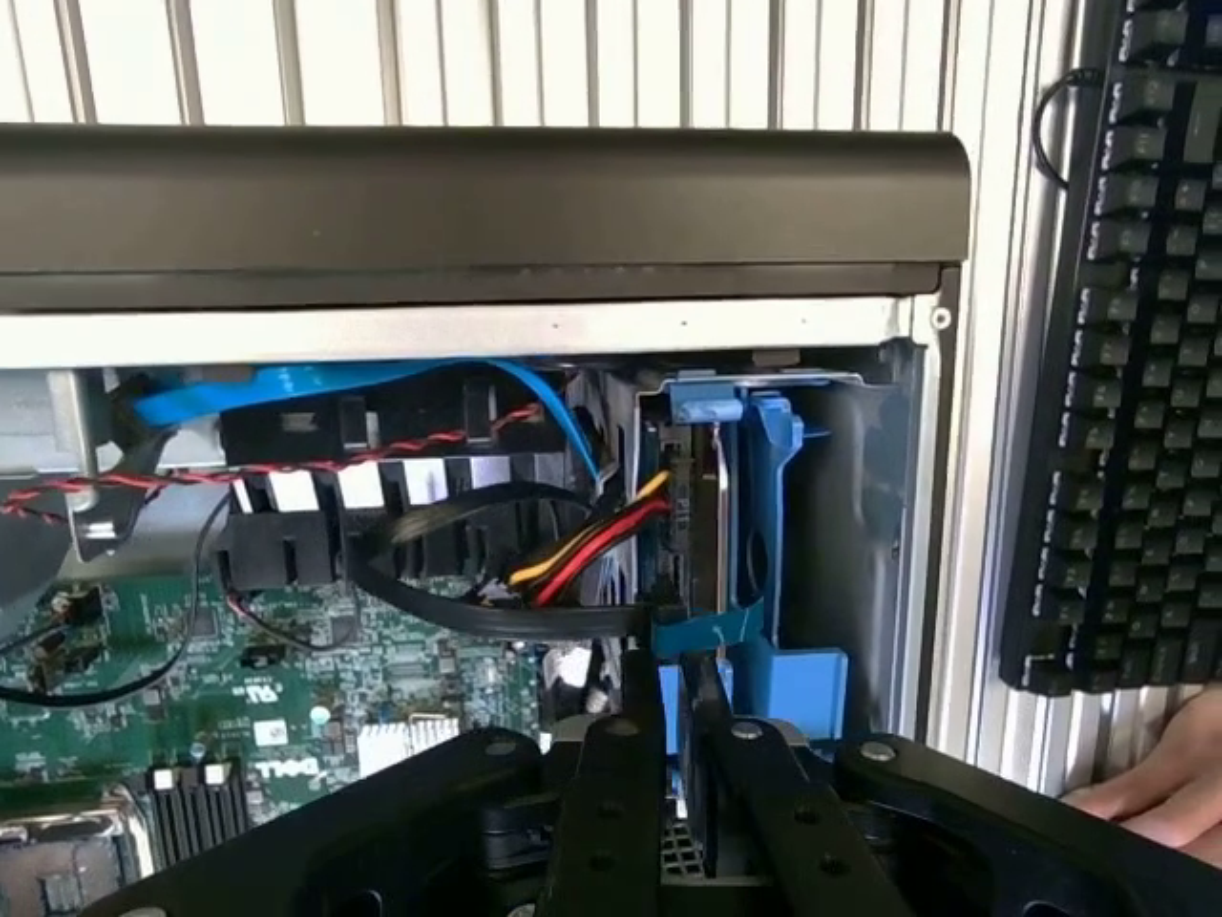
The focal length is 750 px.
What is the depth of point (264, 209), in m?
0.149
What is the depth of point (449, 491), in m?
0.238
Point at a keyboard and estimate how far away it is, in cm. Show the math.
Location: (1127, 346)
Endpoints: (1111, 56), (1111, 690)
Size in pixels = 690 - 56 = 634 px
True size ≈ 29.0 cm
Distance = focal length * true size / size in pixels = 750 * 29.0 / 634 = 34.3 cm
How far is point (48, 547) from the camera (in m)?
0.247
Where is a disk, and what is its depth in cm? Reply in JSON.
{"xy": [697, 512], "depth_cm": 19.1}
